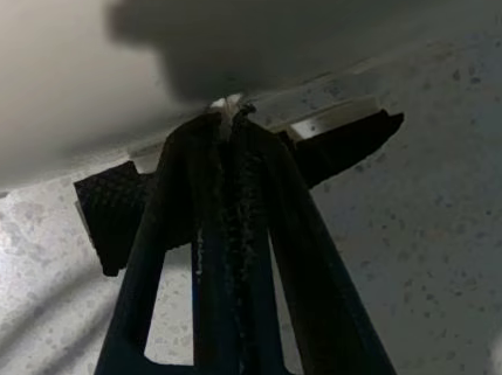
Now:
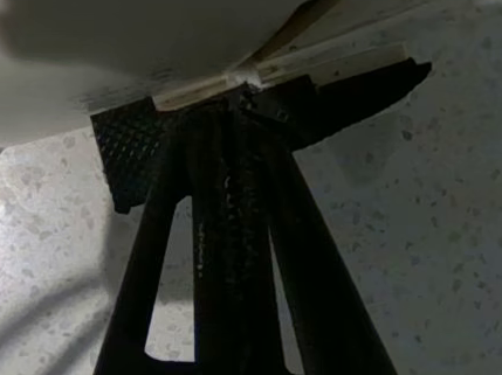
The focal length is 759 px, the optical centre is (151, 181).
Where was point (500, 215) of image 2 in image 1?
[443, 235]
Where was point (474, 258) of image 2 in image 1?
[422, 274]
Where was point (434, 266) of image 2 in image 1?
[387, 282]
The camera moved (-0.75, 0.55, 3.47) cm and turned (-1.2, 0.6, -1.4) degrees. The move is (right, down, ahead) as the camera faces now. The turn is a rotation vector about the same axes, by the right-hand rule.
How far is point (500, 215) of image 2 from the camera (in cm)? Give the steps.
In image 1: (443, 235)
Lens distortion: small
Without the rotation = (443, 235) rotated by (1.2, -0.6, 1.4) degrees = (432, 226)
Shift in x = 432 - 500 = -68 px
Pixels from centre = 432 - 151 = 281 px
Depth = (focal length · move right - pixels from centre · move ahead) / shift = (759 · (-0.75) - 281 · 3.47) / (-68) = (-569.25 - 975.07) / (-68) = -1544.32 / (-68) = 22.7 cm
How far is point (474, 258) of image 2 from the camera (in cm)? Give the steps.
In image 1: (422, 274)
Lens distortion: small
Without the rotation = (422, 274) rotated by (1.2, -0.6, 1.4) degrees = (410, 264)
Shift in x = 410 - 474 = -64 px
Pixels from centre = 410 - 151 = 259 px
Depth = (focal length · move right - pixels from centre · move ahead) / shift = (759 · (-0.75) - 259 · 3.47) / (-64) = (-569.25 - 898.73) / (-64) = -1467.98 / (-64) = 22.9 cm
